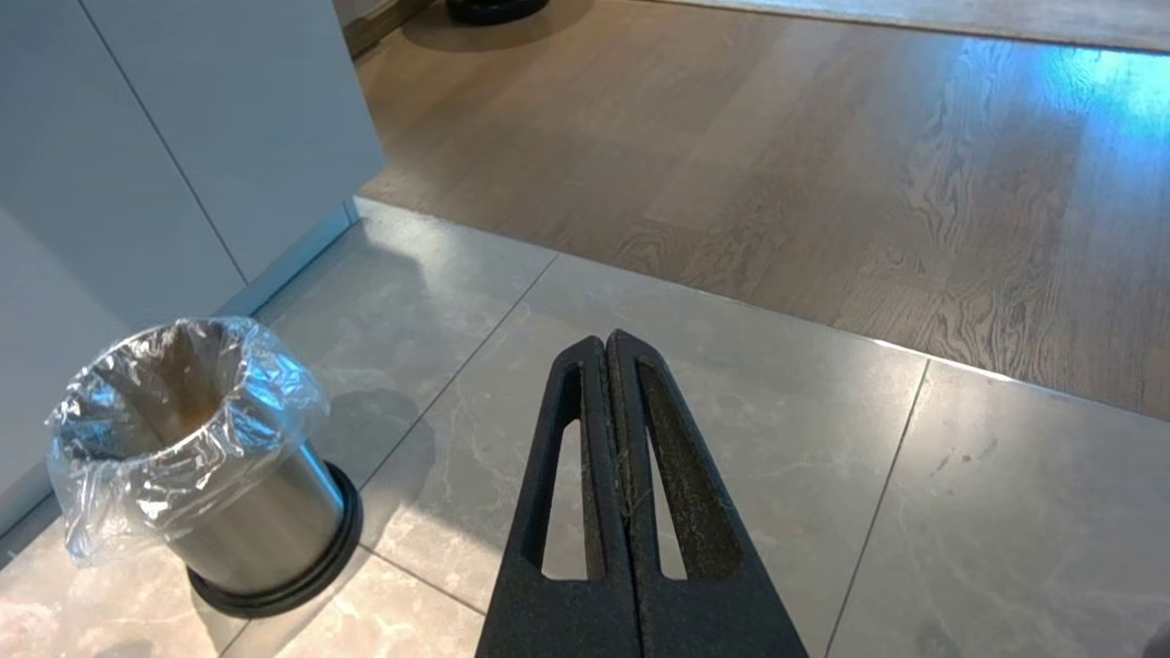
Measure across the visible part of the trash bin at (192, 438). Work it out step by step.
Real size ≈ 34.5 cm
Opposite edges: (164, 326), (236, 614)
Size in pixels = √((236 − 164)² + (614 − 326)²) = 297 px
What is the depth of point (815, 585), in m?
0.756
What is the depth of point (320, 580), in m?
0.833
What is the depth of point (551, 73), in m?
1.568
